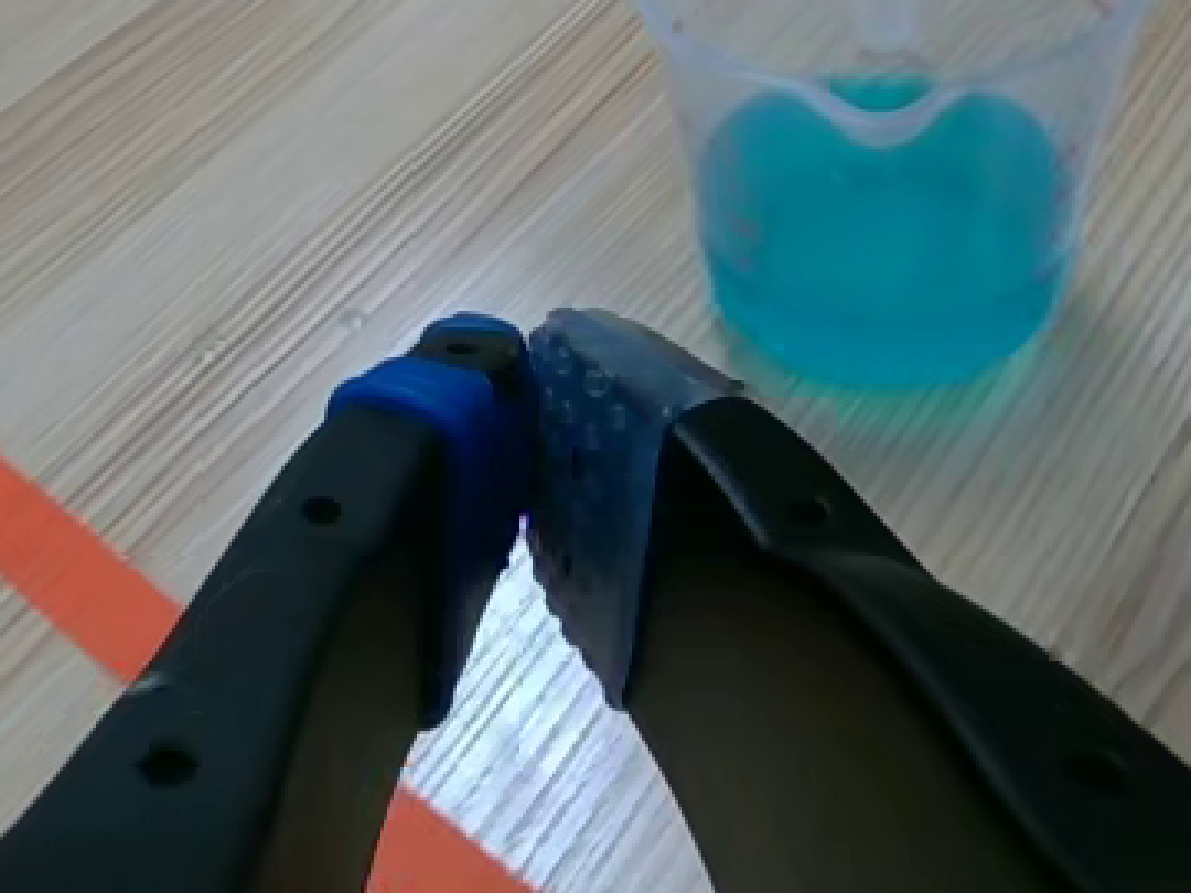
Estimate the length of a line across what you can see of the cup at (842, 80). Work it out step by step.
Actual size ~ 8.7 cm
Endpoints: (648, 18), (1092, 162)
Apparent size = sqrt((1092 - 648)**2 + (162 - 18)**2) = 467 px
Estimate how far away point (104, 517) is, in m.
0.292
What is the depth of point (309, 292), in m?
0.330
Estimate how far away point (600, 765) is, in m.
0.235
